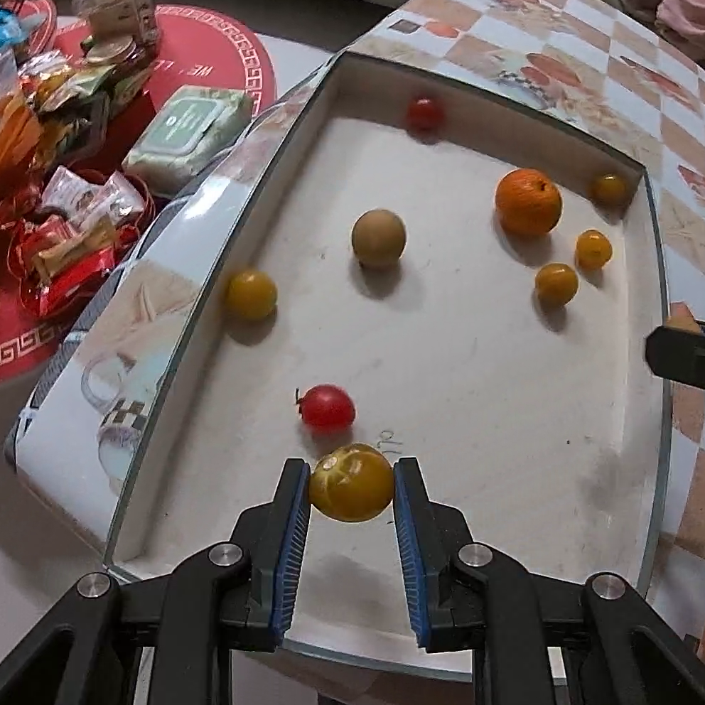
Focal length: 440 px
Is the tray seen at x=531, y=419 closer to the image's left edge than to its right edge?
no

Hooking the tray seen at x=531, y=419 and towing it leftward across the picture would take it which way, away from the centre or toward the centre?
toward the centre

